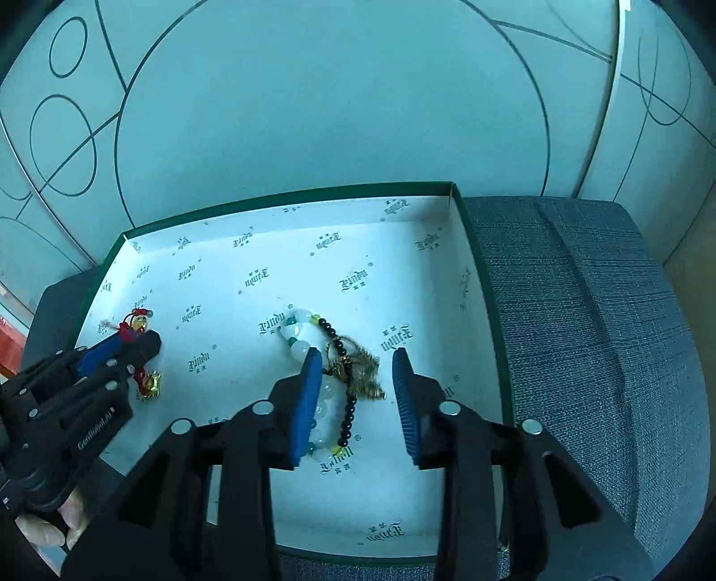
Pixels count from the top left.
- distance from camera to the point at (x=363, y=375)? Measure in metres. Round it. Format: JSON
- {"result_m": 0.13}
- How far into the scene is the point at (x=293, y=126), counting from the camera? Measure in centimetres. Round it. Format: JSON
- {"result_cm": 19}
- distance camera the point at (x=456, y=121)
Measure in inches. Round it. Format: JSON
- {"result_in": 8}
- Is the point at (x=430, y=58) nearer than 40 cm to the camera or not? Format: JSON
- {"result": true}
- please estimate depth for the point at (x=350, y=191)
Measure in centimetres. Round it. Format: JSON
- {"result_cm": 18}
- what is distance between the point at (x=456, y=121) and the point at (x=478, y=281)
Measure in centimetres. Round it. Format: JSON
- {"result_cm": 15}
